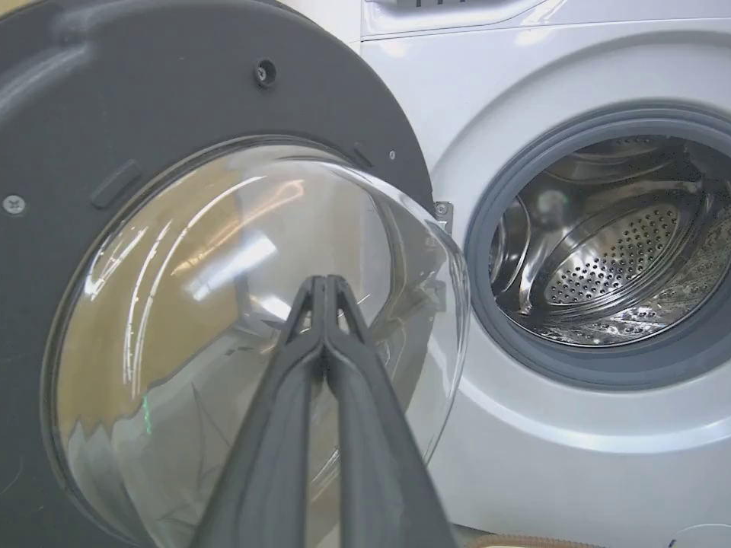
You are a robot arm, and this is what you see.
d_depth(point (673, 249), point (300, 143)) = 45.3 cm
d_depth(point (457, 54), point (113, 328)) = 22.7 cm
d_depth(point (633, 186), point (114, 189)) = 54.8 cm
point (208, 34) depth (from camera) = 17.8 cm
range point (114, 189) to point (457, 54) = 36.6 cm
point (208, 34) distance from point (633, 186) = 77.9 cm
